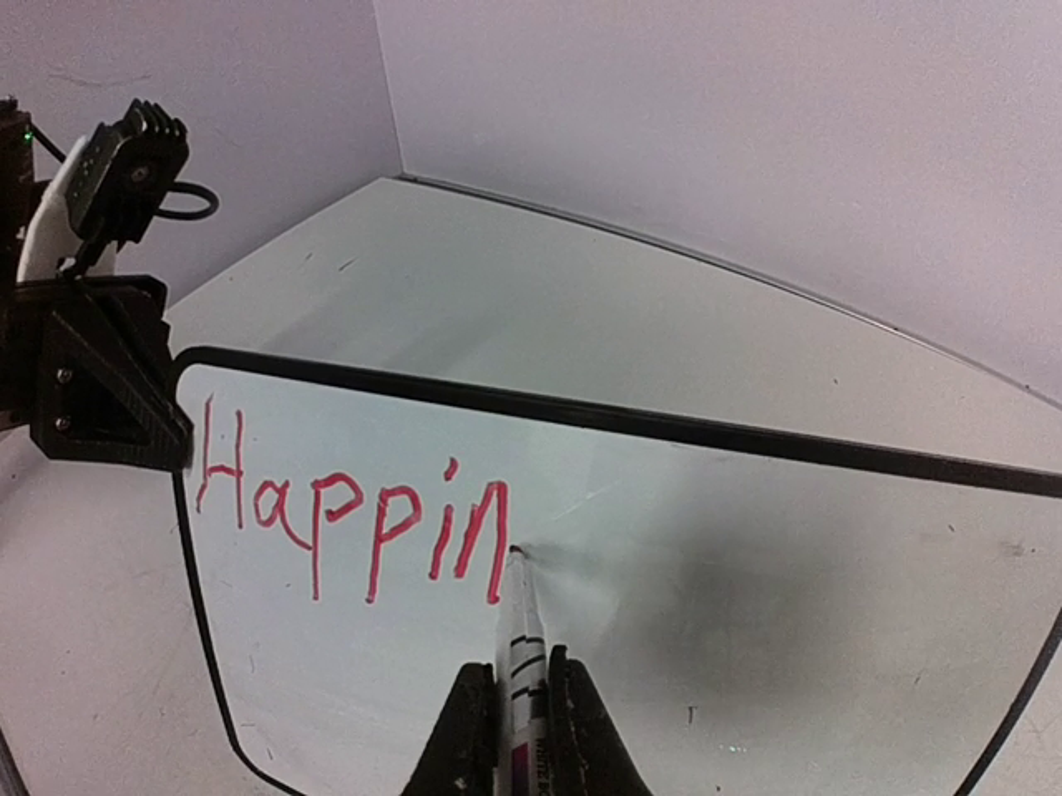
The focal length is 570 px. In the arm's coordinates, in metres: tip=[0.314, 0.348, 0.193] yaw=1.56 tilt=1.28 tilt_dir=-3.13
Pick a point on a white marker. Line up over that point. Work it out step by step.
White marker: at (525, 647)
Spot straight below the gripper: below the image
Offset right in the image: about -0.001 m
Offset up in the image: about 0.008 m
Image right, in the arm's axes = (cos(yaw), sin(yaw)) = (cos(1.56), sin(1.56)) = (0.011, 1.000)
Image up, in the arm's axes = (-sin(yaw), cos(yaw)) = (-1.000, 0.011)
Move = offset right * image right + offset up * image up = -0.001 * (0.011, 1.000) + 0.008 * (-1.000, 0.011) = (-0.008, -0.001) m
New position = tip + move = (0.314, 0.348) + (-0.008, -0.001) = (0.306, 0.347) m
Distance to move = sqrt((-0.008)^2 + (-0.001)^2) = 0.008 m
Lined up before moving (within 0.02 m)? 0.008 < 0.02, so yes
